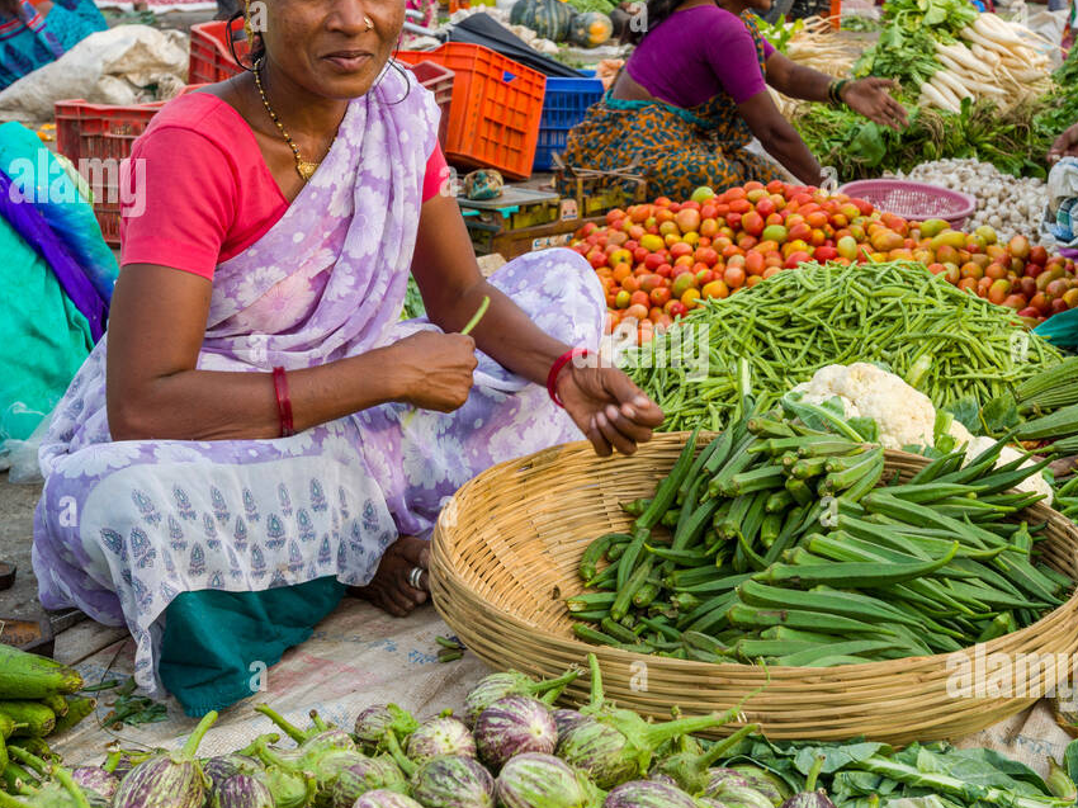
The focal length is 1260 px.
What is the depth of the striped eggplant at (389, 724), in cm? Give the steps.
Opposite edges: (353, 726), (418, 726)
True size ~ 10.2 cm
Apparent size = 418 - 353 = 65 px
Distance = focal length * true size / apparent size = 1260 * 10.2 / 65 = 197.7 cm
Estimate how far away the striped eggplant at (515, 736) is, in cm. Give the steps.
Opposite edges: (475, 743), (554, 719)
True size ~ 12.3 cm
Apparent size = sqrt((554 - 475)**2 + (743 - 719)**2) = 83 px
Distance = focal length * true size / apparent size = 1260 * 12.3 / 83 = 186.7 cm
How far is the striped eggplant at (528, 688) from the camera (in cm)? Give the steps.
Opposite edges: (465, 701), (583, 671)
True size ~ 19.9 cm
Apparent size = sqrt((583 - 465)**2 + (701 - 671)**2) = 122 px
Distance = focal length * true size / apparent size = 1260 * 19.9 / 122 = 205.5 cm
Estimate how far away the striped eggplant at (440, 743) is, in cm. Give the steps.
Opposite edges: (404, 745), (473, 737)
True size ~ 10.5 cm
Apparent size = sqrt((473 - 404)**2 + (745 - 737)**2) = 69 px
Distance = focal length * true size / apparent size = 1260 * 10.5 / 69 = 191.7 cm
